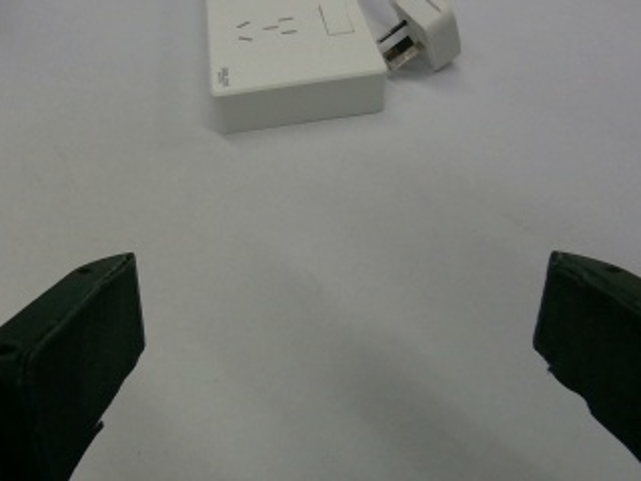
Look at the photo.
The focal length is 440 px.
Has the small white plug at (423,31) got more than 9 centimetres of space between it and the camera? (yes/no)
Yes

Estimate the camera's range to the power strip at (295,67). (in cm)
Approx. 21.2 centimetres

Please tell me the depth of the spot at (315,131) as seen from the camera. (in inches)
Approx. 8.8 inches

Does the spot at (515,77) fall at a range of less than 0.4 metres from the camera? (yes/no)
Yes

